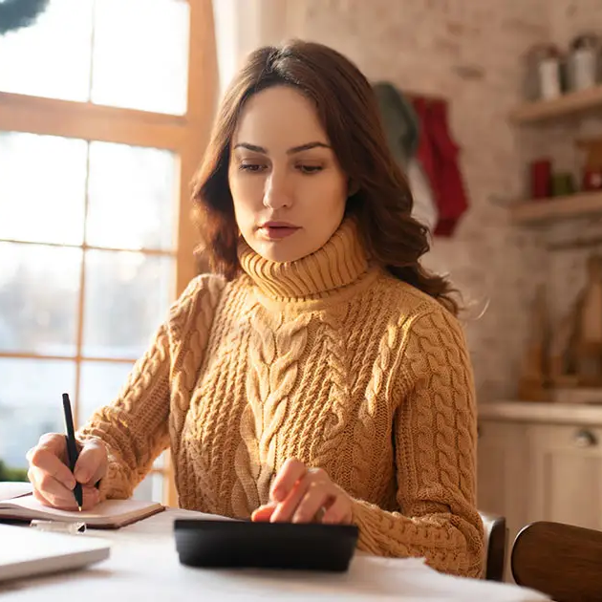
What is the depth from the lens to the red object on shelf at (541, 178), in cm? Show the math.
Edge pixels: (540, 158), (541, 199)
Physical size across the line of sight ≈ 17.4 cm
Size in the image = √((541 - 540)² + (199 - 158)²) = 41 px
Focal length ≈ 1010 px
Depth = focal length × physical size / size in the image = 1010 × 17.4 / 41 = 428.6 cm
